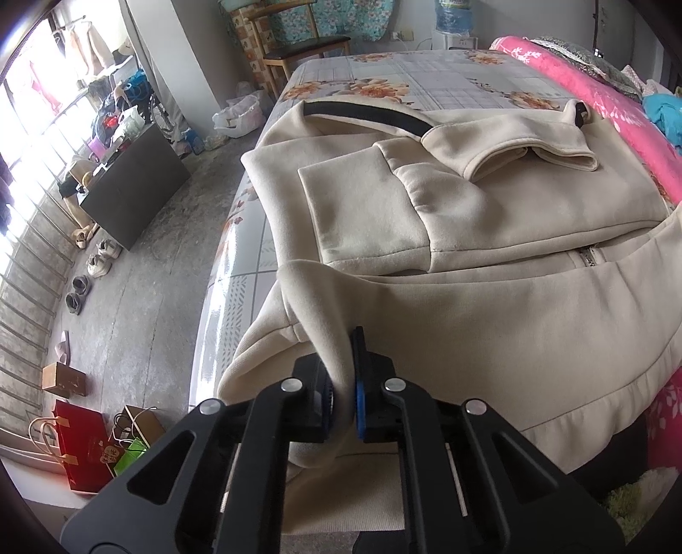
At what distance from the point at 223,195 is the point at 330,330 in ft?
3.690

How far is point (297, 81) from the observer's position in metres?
0.410

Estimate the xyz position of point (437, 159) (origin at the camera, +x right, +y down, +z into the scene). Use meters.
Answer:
(0.077, -0.092, 0.191)

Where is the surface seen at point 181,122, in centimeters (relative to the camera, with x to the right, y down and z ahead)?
(-104.6, -96.9, 125.8)

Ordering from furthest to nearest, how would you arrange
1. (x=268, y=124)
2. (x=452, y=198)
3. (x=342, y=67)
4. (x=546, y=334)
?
(x=342, y=67)
(x=268, y=124)
(x=452, y=198)
(x=546, y=334)

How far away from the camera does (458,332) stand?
0.406ft

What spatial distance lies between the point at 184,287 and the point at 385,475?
3.065 feet

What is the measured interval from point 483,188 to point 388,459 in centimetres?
19.1

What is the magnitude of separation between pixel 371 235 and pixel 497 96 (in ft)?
1.144

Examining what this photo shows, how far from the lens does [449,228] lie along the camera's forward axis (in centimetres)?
14.4

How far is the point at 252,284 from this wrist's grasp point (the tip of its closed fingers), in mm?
84

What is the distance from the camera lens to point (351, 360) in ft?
0.310

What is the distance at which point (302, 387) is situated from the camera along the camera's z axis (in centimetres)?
7.7

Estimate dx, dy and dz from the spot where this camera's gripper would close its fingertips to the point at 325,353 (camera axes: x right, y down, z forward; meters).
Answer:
(-0.006, -0.004, -0.037)

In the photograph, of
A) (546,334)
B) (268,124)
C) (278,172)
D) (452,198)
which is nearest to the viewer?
(546,334)

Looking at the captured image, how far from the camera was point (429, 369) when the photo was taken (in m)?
0.120

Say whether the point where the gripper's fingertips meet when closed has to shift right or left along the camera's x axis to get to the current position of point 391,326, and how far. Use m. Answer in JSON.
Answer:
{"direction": "right", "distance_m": 0.025}

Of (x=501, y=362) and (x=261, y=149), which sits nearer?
(x=501, y=362)

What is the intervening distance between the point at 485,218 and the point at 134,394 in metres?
1.086

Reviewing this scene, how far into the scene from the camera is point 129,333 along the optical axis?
775 millimetres

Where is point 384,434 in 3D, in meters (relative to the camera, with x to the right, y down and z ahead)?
(0.012, 0.048, 0.066)

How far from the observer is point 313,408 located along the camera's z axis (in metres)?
0.073

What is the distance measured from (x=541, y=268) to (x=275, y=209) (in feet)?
0.606

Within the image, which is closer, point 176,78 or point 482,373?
point 482,373

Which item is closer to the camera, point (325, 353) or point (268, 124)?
point (325, 353)

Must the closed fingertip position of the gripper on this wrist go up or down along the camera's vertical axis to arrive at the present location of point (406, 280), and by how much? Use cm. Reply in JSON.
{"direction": "up", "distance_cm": 3.0}

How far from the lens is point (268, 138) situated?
23.1 cm
